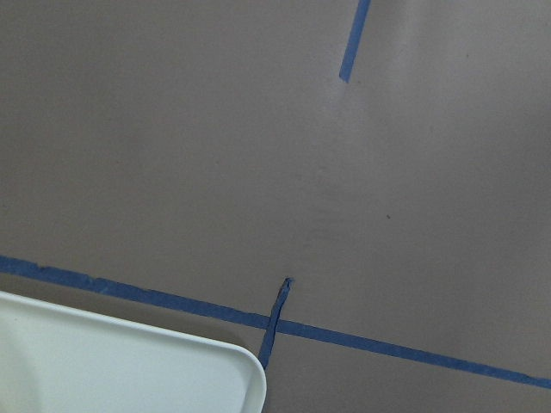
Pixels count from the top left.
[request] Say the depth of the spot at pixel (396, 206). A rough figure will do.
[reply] About 35 cm
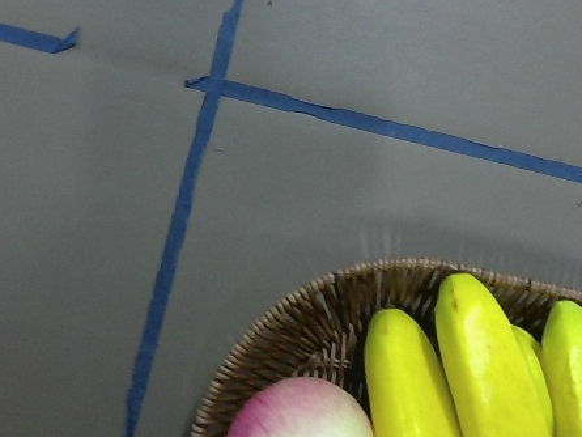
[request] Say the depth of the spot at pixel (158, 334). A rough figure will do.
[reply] About 36 cm
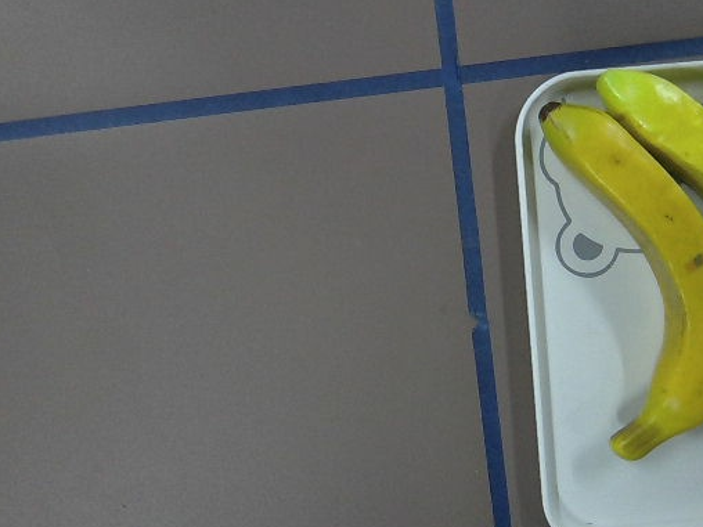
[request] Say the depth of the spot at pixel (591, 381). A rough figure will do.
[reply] About 36 cm
